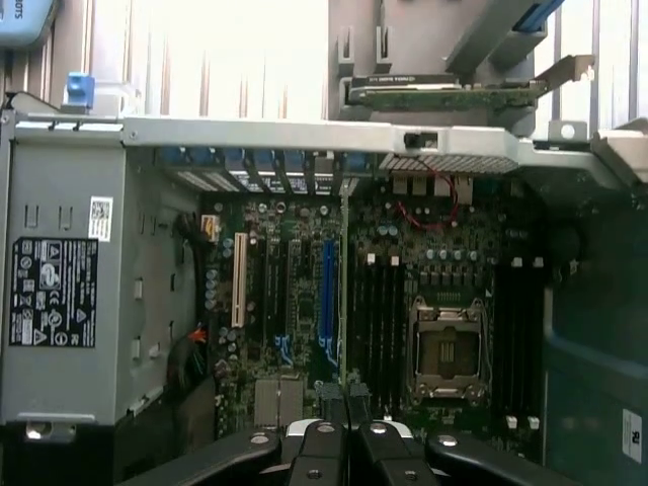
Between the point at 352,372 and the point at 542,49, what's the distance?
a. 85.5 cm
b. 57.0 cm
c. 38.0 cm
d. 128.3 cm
c.
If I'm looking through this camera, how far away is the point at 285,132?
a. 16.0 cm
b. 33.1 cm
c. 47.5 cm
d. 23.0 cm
d.
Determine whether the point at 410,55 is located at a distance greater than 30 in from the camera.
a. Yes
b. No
b.
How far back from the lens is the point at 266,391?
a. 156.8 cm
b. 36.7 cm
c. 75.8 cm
b.
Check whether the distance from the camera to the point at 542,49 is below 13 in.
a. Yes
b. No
b.
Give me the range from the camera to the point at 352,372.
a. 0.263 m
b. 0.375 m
b.
